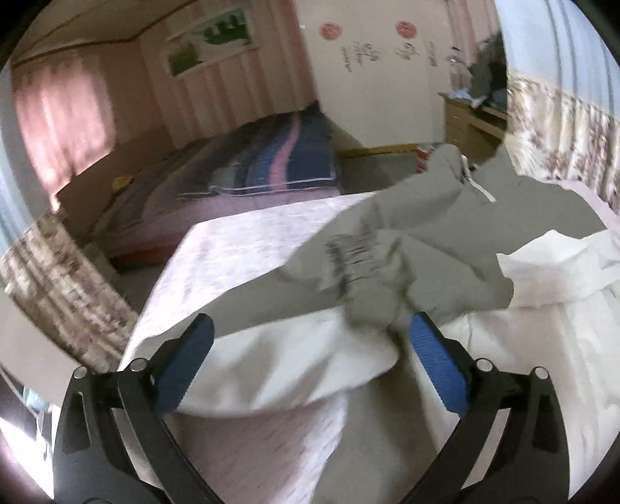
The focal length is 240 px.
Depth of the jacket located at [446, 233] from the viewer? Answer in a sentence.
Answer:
In camera coordinates, the jacket located at [446, 233] has a depth of 24.3 centimetres.
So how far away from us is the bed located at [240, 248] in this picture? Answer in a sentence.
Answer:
The camera sees the bed located at [240, 248] at a depth of 36.3 centimetres.
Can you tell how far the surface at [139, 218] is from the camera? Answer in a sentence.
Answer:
The range from the camera to the surface at [139, 218] is 132.4 centimetres.
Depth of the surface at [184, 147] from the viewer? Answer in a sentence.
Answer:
Seen from the camera, the surface at [184, 147] lies at a depth of 260.1 centimetres.
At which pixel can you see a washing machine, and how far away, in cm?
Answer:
I'd need a view that shows the washing machine, and this one doesn't.
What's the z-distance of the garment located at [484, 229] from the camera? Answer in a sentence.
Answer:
The garment located at [484, 229] is at a depth of 22.9 centimetres.
